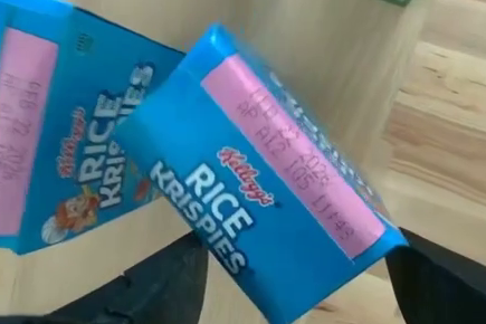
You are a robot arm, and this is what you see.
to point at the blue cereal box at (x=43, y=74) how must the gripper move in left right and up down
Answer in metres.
0.066 metres left / 0.049 metres up
